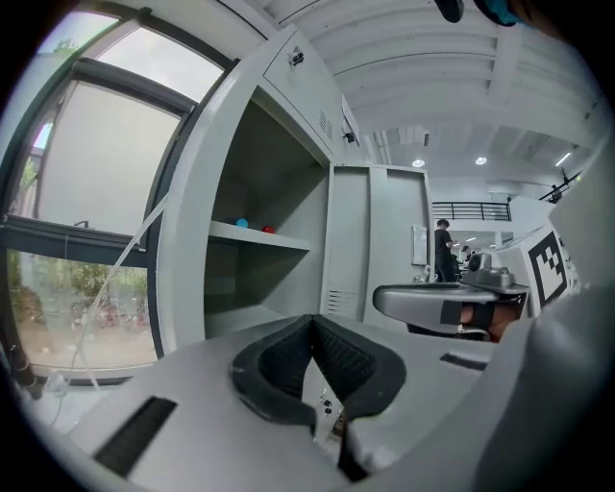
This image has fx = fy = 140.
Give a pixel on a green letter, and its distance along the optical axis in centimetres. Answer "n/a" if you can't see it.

n/a

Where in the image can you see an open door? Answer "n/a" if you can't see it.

column 370, row 240

